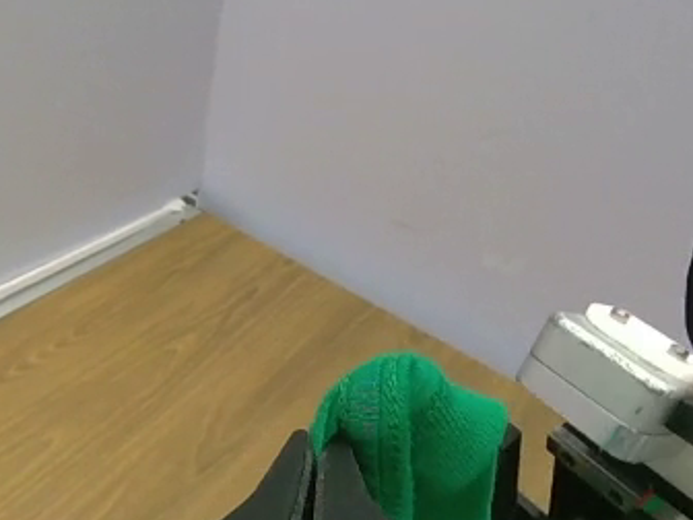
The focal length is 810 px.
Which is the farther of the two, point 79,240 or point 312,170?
point 312,170

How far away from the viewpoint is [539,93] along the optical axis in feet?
2.472

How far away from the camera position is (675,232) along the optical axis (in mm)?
735

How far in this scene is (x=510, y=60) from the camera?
29.74 inches

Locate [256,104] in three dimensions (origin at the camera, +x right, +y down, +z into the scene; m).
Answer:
(-0.098, -0.169, 0.910)

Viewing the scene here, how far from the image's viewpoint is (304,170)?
91.2 cm

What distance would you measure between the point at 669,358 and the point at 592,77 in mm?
557

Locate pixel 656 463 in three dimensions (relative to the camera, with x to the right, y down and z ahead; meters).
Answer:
(0.095, 0.062, 0.240)

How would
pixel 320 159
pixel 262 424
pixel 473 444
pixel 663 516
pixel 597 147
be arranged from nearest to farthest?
pixel 473 444
pixel 663 516
pixel 262 424
pixel 597 147
pixel 320 159

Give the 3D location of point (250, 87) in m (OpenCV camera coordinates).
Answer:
(-0.104, -0.185, 0.905)

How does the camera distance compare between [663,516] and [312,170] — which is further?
[312,170]

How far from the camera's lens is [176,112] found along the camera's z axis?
0.899m

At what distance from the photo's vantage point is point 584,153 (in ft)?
2.469

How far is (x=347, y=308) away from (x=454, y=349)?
0.122 metres

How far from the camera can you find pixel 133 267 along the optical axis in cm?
83.7

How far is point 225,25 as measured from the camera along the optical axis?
893mm

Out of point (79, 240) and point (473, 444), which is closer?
point (473, 444)

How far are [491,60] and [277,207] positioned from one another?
1.012ft

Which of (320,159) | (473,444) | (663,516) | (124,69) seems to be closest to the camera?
(473,444)

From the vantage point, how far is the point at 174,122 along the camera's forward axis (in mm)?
903

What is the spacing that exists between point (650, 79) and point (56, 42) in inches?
19.95

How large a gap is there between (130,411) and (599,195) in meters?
0.465

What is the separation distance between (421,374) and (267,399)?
1.932 ft
